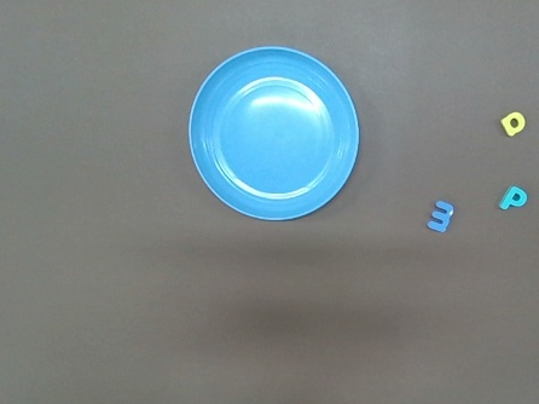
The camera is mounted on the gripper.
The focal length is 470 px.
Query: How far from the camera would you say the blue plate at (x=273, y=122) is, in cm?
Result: About 56.2 centimetres.
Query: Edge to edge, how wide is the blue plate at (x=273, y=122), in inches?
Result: About 7.7 inches.
